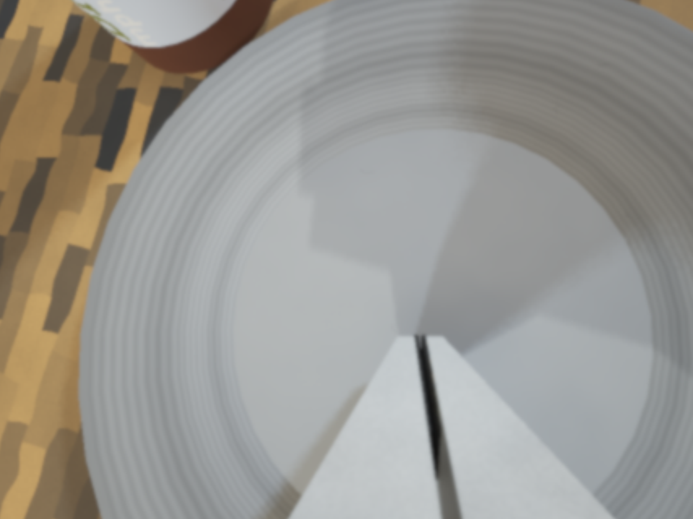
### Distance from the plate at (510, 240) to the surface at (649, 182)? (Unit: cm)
4

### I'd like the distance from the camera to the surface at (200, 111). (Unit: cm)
13

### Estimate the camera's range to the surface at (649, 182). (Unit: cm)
9

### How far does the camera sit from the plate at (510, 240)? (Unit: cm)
11

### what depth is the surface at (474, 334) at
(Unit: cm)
11

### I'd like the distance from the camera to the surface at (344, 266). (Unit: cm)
12

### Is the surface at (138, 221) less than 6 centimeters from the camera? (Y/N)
N

